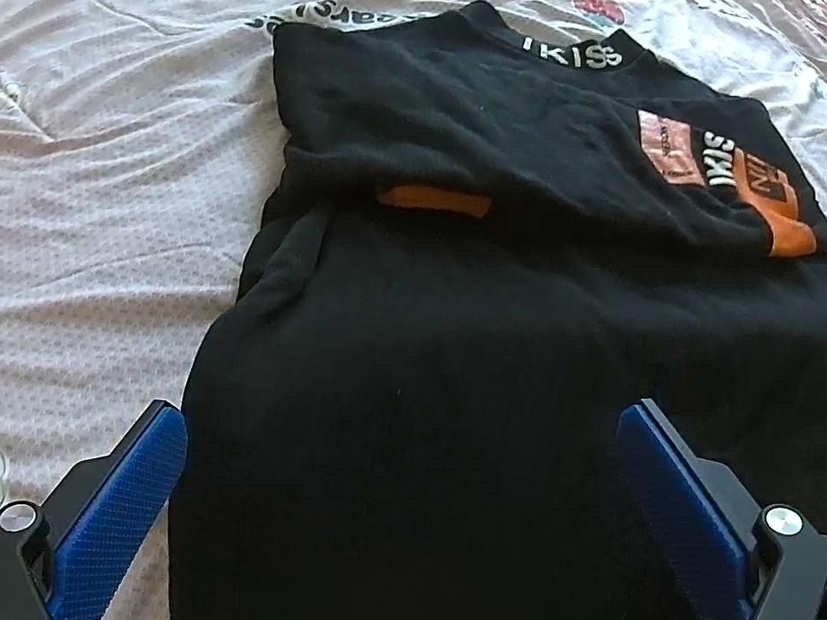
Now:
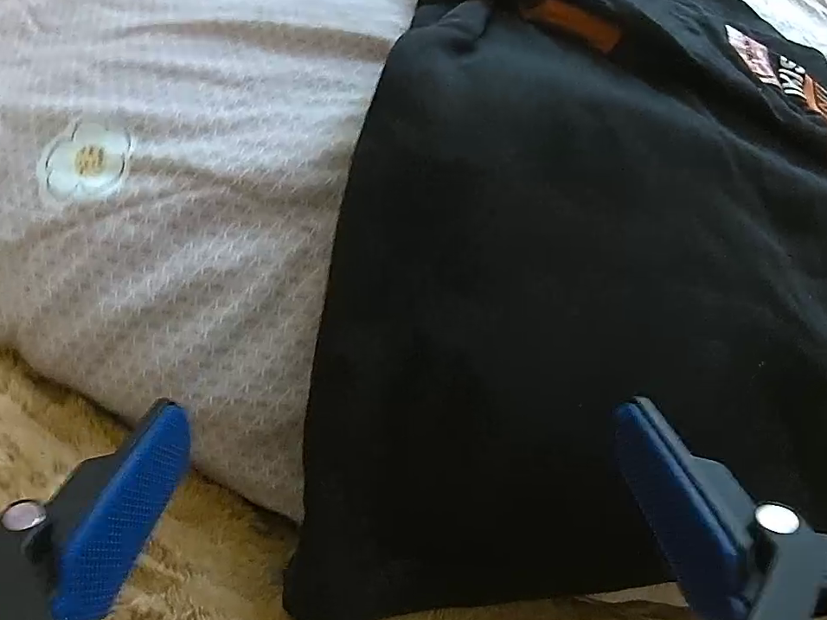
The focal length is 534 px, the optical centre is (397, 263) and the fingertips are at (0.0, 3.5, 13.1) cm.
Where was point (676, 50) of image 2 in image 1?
[554, 207]
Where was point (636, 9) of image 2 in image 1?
[504, 168]
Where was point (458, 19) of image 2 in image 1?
[284, 267]
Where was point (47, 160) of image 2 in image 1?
out of view
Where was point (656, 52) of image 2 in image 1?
[531, 215]
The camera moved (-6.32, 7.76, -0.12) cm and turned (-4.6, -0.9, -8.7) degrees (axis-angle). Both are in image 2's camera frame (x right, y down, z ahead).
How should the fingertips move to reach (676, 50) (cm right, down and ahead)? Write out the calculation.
Match in image 1: (554, 207)
Lens distortion: too large to triangulate
Estimated depth ≈ 23.4 cm
Right of the camera ≈ 14.4 cm
Down from the camera ≈ -11.0 cm
Offset = (right, down, depth) - fingertips = (14.4, -11.0, 23.4) - (0.0, 3.5, 13.1) = (14.4, -14.5, 10.3) cm
Between the fingers? no
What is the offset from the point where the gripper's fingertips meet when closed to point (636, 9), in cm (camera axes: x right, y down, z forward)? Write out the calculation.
Match in image 1: (504, 168)
Lens distortion: too large to triangulate
Estimated depth ≈ 23.1 cm
Right of the camera ≈ 12.2 cm
Down from the camera ≈ -12.9 cm
Offset = (right, down, depth) - fingertips = (12.2, -12.9, 23.1) - (0.0, 3.5, 13.1) = (12.2, -16.4, 10.0) cm
Between the fingers? no
